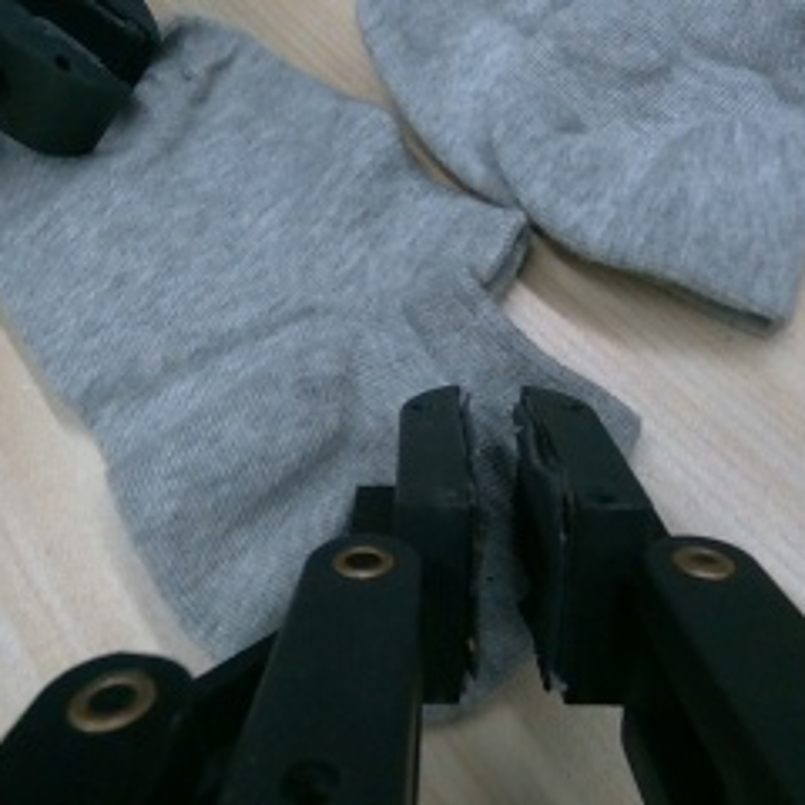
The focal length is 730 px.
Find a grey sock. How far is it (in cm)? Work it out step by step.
Location: (239, 276)
Edge pixels: (111, 484), (521, 247)
Apparent span = √((521 - 111)² + (484 - 247)²) = 474 px
Physical span ≈ 7.4 cm
Distance from the camera = focal length × physical span / apparent span = 730 × 7.4 / 474 = 11.4 cm
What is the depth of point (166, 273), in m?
0.12
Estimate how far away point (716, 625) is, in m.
0.06
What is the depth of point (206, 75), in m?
0.14
